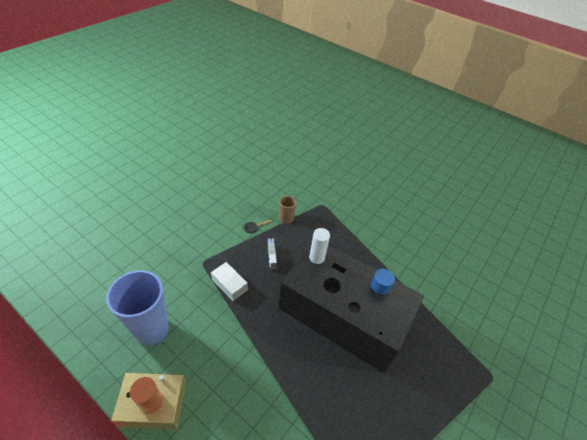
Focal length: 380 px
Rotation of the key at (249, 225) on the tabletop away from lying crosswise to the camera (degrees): 26
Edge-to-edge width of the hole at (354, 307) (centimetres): 2
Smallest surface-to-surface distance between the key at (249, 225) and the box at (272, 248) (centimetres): 4
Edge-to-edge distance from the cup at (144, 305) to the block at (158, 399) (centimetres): 5
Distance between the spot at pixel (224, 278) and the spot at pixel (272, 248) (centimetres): 10
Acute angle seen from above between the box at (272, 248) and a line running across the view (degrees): 83
